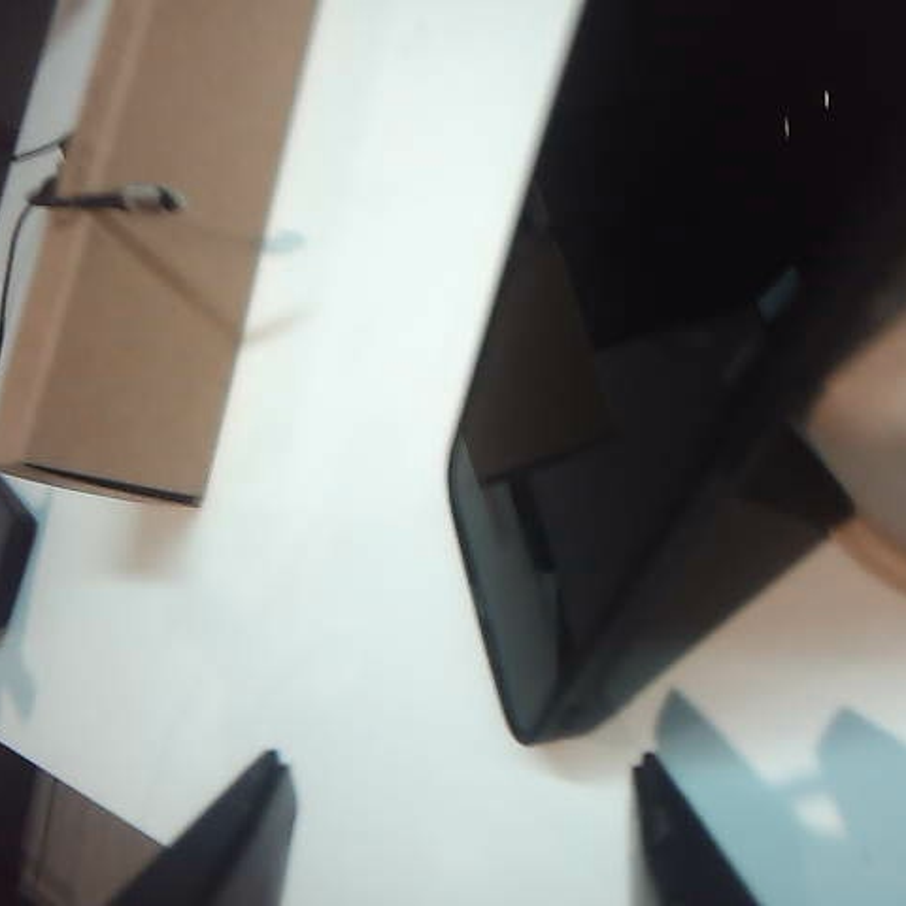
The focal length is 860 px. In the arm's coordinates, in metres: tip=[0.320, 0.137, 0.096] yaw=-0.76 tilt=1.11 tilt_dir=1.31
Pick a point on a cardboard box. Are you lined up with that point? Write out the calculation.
Cardboard box: pixel (133, 312)
Where the gripper would land if it went straight down: (809, 788)
Gap right in the picture ≈ -0.242 m
Gap up in the picture ≈ 0.163 m
Picture right, in the arm's axes = (cos(yaw), sin(yaw)) = (cos(-0.76), sin(-0.76)) = (0.725, -0.689)
Picture up, in the arm's axes = (-sin(yaw), cos(yaw)) = (0.689, 0.725)
Move = gap right × picture right + gap up × picture up = -0.242 × (0.725, -0.689) + 0.163 × (0.689, 0.725) = (-0.063, 0.285) m
New position = tip + move = (0.320, 0.137) + (-0.063, 0.285) = (0.257, 0.422) m
Length of the move = √((-0.063)² + 0.285²) = 0.292 m
Lined up (within 0.02 m)? 0.292 ≥ 0.02, so no
